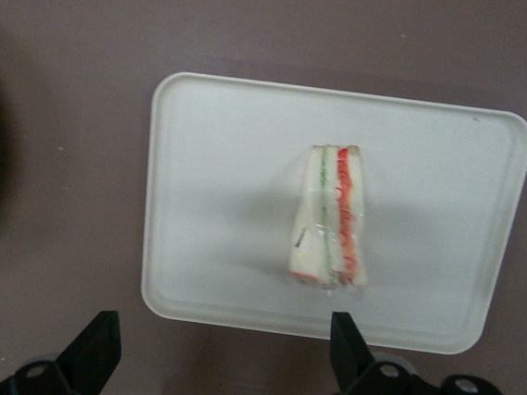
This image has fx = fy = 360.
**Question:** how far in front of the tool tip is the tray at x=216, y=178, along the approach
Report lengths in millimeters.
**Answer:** 225 millimeters

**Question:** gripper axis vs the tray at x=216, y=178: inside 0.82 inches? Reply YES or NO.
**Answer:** NO

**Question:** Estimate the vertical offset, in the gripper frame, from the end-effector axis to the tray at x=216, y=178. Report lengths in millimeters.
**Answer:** 39 millimeters up

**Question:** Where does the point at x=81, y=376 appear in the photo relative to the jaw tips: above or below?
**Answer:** below

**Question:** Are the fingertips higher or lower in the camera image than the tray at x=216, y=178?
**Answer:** lower

